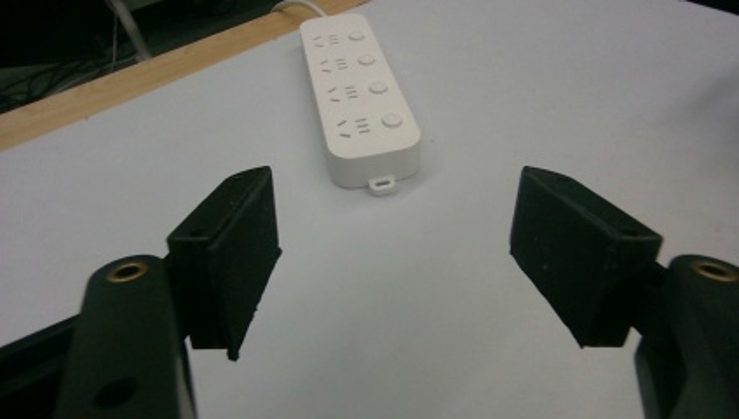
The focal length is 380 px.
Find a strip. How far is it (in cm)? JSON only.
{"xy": [361, 100], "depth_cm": 29.5}
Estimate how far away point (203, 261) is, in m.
0.072
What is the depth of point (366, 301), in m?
0.229
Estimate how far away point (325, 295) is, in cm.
23.2
